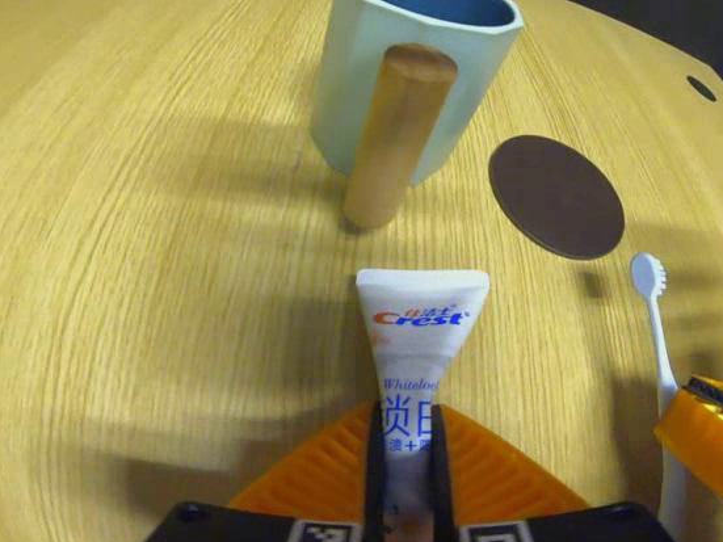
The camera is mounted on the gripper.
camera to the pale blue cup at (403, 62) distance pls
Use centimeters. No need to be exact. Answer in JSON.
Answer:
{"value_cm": 13}
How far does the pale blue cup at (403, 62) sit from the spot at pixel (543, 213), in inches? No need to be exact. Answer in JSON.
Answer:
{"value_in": 6}
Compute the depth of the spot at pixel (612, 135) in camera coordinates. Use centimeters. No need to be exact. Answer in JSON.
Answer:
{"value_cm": 28}
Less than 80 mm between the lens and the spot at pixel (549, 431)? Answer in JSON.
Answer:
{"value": false}
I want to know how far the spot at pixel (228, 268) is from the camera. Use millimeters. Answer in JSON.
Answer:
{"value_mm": 188}
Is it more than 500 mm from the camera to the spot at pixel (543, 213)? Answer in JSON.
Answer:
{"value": false}
